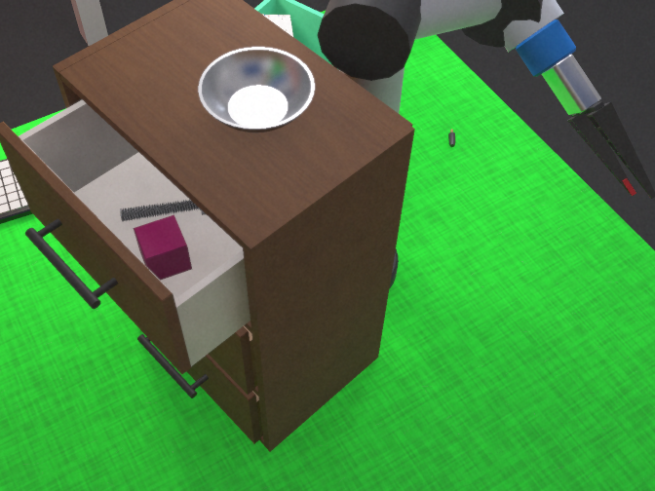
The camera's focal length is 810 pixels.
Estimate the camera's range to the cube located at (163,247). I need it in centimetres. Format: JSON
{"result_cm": 85.0}
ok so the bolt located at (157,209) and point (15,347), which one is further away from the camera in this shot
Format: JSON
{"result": "point (15,347)"}
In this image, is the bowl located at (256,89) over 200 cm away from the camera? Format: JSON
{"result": false}
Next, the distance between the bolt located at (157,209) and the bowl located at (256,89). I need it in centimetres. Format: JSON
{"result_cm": 19.1}
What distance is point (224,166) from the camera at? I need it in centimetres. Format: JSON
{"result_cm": 77.3}
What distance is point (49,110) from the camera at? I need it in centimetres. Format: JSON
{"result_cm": 278.5}
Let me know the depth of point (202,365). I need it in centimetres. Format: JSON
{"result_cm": 107.2}
